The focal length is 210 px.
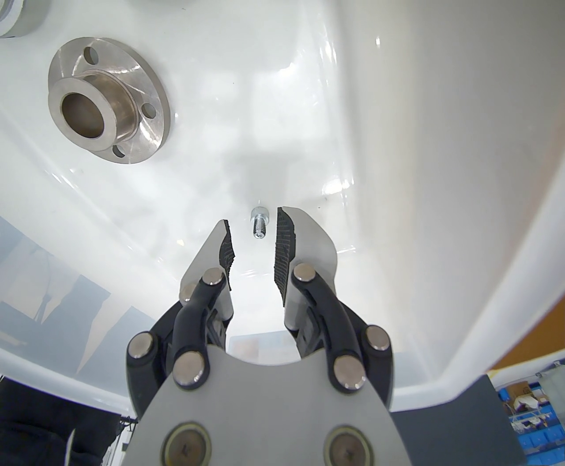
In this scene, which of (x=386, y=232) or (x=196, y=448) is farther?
(x=386, y=232)

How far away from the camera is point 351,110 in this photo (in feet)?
0.333

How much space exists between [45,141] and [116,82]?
0.071 meters

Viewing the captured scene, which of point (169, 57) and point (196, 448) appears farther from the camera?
point (169, 57)

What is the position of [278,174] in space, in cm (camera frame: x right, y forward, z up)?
(0.3, 12.7, 3.0)

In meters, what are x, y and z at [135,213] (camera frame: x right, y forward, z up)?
(-0.095, 0.148, 0.008)

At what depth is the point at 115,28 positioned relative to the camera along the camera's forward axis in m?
0.082

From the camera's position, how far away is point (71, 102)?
84mm

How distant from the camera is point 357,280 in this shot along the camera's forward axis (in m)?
0.184

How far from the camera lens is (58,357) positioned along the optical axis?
0.114m

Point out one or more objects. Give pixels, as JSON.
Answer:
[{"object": "tray", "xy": [442, 176]}]

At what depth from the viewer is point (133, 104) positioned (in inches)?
3.61

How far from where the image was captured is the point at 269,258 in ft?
0.581

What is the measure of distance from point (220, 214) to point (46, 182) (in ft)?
0.366

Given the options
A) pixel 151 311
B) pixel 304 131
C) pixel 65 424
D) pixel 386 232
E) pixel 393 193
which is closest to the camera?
pixel 304 131

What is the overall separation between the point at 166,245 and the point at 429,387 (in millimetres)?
186

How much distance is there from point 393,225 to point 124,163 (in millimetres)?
171

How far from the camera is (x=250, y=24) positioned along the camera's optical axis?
0.082m
